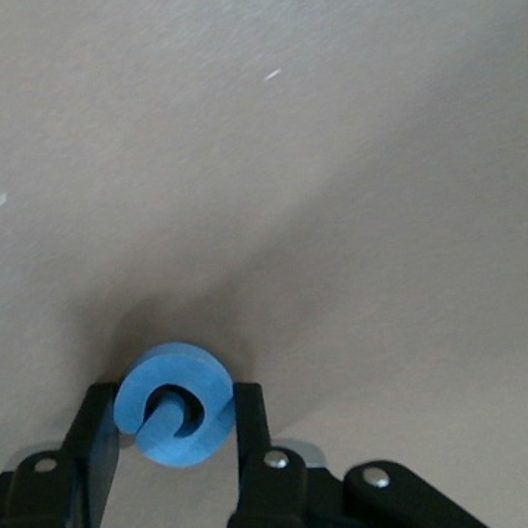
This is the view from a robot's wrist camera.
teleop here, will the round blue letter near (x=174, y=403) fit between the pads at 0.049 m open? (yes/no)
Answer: Yes.
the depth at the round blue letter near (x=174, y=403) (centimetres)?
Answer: 14.6 cm.
